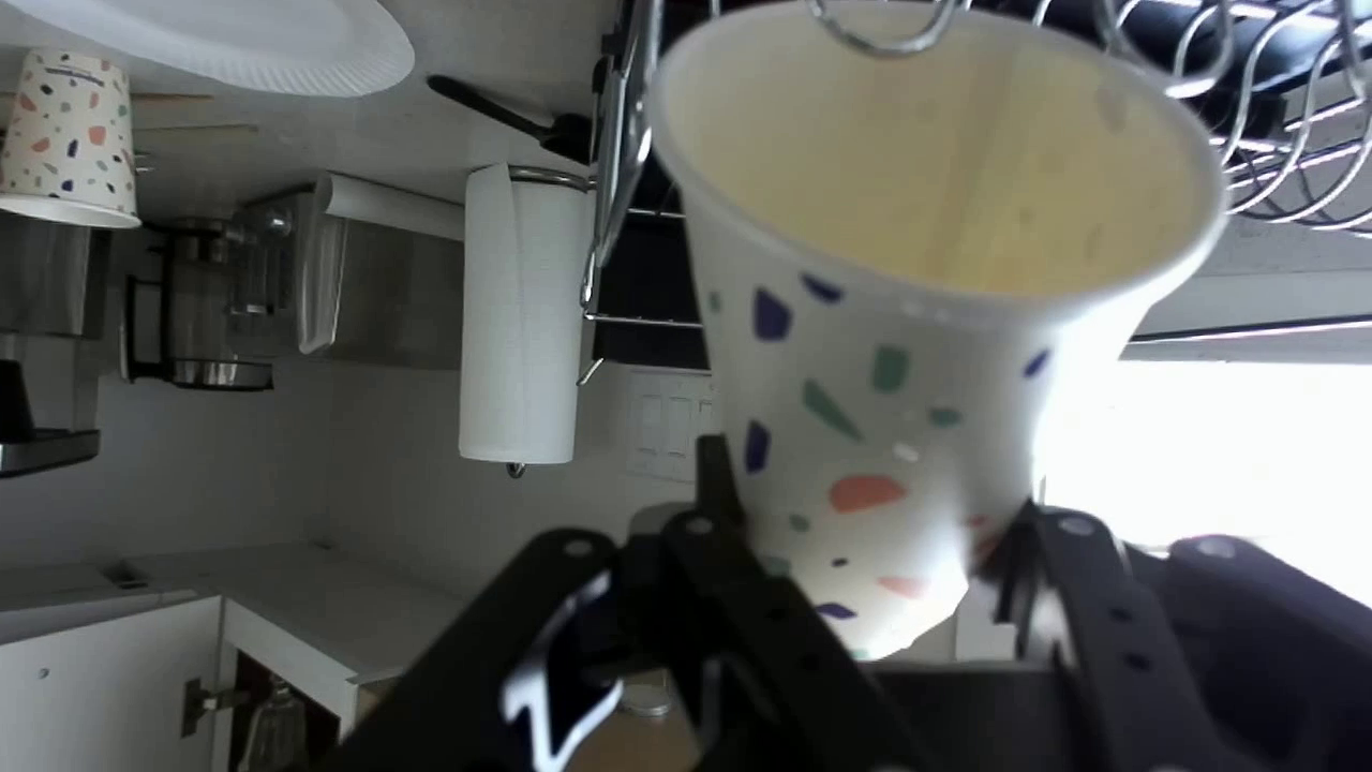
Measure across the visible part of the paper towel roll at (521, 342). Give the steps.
True size ~ 27.3 cm
Endpoints: (515, 461), (530, 183)
Size in the image = sqrt((530 - 515)**2 + (461 - 183)**2) = 278 px
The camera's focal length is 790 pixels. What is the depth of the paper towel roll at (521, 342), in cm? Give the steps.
Depth = focal length * true size / size in the image = 790 * 27.3 / 278 = 77.6 cm
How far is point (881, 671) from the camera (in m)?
0.092
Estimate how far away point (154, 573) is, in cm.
113.4
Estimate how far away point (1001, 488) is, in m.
0.114
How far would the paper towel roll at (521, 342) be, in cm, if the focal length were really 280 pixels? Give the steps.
Depth = focal length * true size / size in the image = 280 * 27.3 / 278 = 27.5 cm
